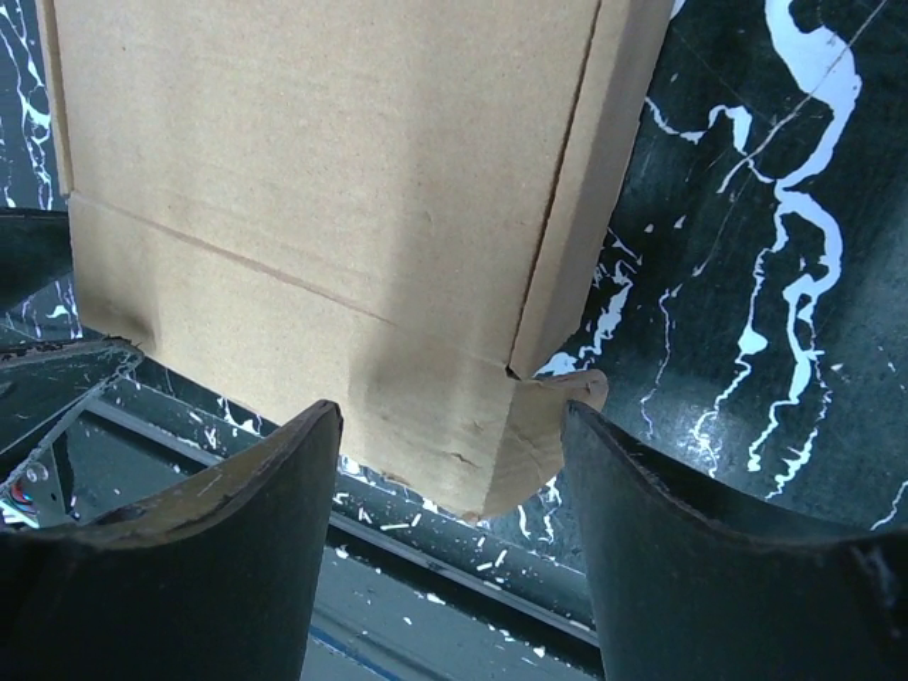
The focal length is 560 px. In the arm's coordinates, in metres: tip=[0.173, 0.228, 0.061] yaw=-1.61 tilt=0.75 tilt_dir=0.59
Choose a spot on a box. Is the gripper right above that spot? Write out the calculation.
Box: pixel (345, 202)
Where the gripper would land: (453, 418)
Offset right in the picture ≈ -0.028 m
Offset up in the picture ≈ 0.056 m
Picture right, in the arm's axes = (cos(yaw), sin(yaw)) = (cos(-1.61), sin(-1.61)) = (-0.039, -0.999)
Picture up, in the arm's axes = (-sin(yaw), cos(yaw)) = (0.999, -0.039)
Move = offset right · picture right + offset up · picture up = -0.028 · (-0.039, -0.999) + 0.056 · (0.999, -0.039) = (0.057, 0.026) m
Target = tip + move = (0.173, 0.228) + (0.057, 0.026) = (0.230, 0.254) m
Distance to move = √(0.057² + 0.026²) = 0.063 m
Lined up (within 0.02 m)? 0.063 ≥ 0.02, so no
